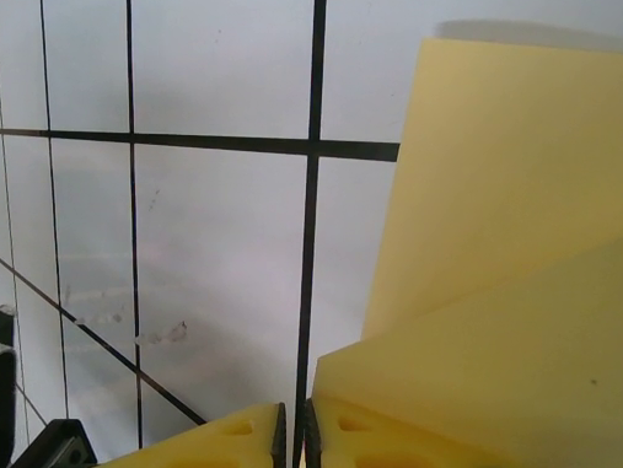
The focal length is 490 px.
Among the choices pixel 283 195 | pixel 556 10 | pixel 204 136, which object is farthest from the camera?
pixel 204 136

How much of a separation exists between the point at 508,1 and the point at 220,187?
0.093 meters

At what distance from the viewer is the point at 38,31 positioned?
0.252 meters

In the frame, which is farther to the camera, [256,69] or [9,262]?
[9,262]

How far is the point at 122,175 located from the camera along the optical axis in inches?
7.81

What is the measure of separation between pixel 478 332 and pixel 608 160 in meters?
0.036

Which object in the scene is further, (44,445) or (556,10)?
(44,445)

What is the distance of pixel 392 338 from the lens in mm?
104

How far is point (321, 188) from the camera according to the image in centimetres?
12.0

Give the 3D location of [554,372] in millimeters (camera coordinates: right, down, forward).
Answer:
(40, 23, 81)

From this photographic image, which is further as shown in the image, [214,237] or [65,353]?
[65,353]

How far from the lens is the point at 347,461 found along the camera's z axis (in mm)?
66

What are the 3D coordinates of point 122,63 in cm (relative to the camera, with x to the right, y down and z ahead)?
(-7.4, -6.7, 18.8)

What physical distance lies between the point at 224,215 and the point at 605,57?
0.347 feet

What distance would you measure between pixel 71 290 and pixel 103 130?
0.330 feet

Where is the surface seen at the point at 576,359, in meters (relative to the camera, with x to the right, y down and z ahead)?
(0.042, 0.020, 0.079)

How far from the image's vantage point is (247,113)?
137 millimetres

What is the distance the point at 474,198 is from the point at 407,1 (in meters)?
0.042

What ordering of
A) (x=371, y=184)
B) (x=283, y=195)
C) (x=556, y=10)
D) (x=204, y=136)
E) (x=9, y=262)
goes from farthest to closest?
(x=9, y=262) → (x=204, y=136) → (x=283, y=195) → (x=371, y=184) → (x=556, y=10)

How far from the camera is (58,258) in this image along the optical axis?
270 millimetres

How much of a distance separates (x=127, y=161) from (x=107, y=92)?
0.032 m

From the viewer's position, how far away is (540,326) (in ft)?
0.272

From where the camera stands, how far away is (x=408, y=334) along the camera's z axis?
10.1cm
